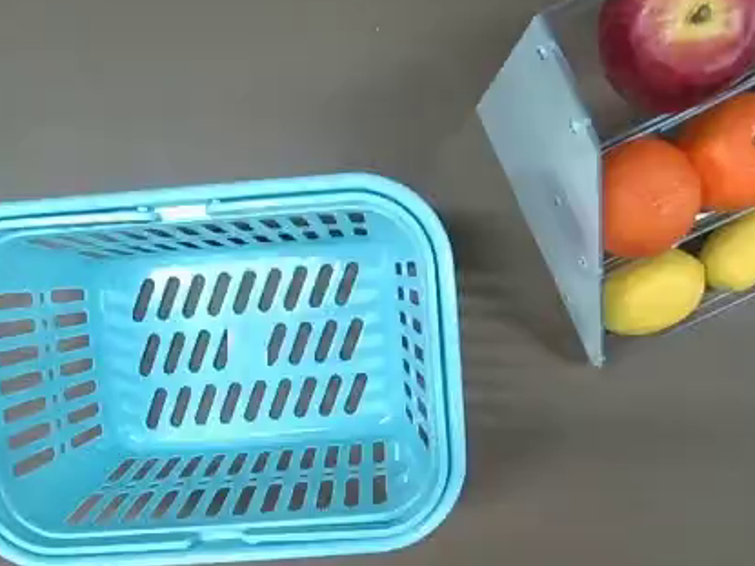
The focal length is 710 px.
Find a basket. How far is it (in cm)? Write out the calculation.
Pixel: (191, 543)
Edges: (182, 187), (212, 563)
Size in pixels = √((212 - 182)² + (563 - 187)²) = 377 px
True size ≈ 23.2 cm
Distance from the camera = focal length × true size / size in pixels = 710 × 23.2 / 377 = 43.7 cm
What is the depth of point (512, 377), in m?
0.61
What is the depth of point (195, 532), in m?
0.46
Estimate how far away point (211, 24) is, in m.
0.57
